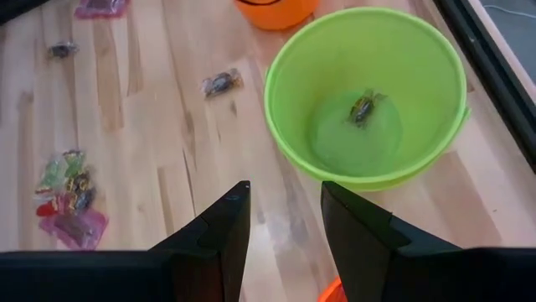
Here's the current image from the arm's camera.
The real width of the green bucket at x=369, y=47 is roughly 15 cm.
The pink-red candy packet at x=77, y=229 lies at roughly 38 cm from the camera.
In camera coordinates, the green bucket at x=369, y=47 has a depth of 25 cm.
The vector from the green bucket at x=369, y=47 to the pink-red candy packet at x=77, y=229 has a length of 44 cm.
